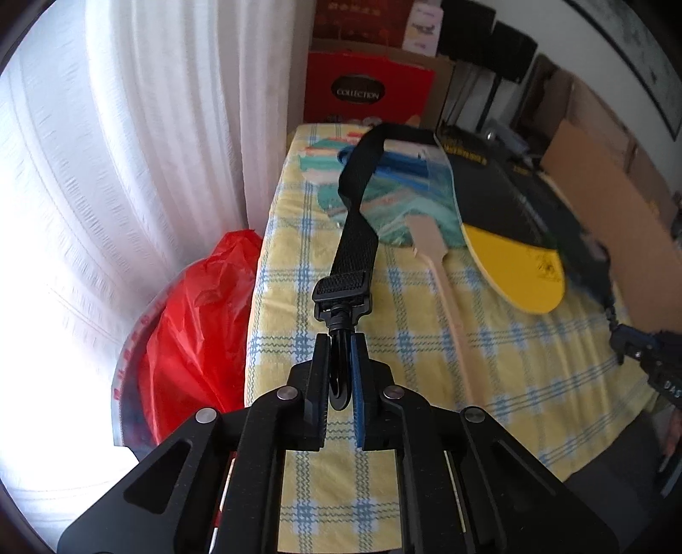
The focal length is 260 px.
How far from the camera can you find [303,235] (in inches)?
7.16

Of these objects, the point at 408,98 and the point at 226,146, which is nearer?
the point at 226,146

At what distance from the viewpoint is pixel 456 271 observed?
176 millimetres

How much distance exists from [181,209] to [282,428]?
12.15 inches

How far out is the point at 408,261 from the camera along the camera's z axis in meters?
0.177

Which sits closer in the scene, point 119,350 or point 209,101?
point 209,101

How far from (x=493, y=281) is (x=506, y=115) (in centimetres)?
121.7

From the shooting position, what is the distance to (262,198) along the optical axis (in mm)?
324

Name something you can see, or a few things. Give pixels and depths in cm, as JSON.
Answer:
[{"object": "paddle-shaped fan", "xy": [409, 204], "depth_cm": 21.0}, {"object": "red box", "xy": [367, 91], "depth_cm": 46.1}, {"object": "yellow-and-blue checked table", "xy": [490, 354], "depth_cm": 14.2}, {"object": "black webbing strap", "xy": [356, 238], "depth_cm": 17.4}]

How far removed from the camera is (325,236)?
0.182 meters

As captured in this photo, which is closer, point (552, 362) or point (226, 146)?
point (552, 362)

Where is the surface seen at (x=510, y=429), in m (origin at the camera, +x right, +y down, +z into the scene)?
(0.103, 0.093, 0.113)

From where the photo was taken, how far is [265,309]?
0.491 ft

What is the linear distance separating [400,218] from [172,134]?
0.236m

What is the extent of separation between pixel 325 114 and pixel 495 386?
22.83 inches

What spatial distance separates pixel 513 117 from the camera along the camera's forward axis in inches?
32.02

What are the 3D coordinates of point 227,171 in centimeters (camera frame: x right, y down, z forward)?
(-13.3, -12.3, 27.7)

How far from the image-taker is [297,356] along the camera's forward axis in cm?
13.5
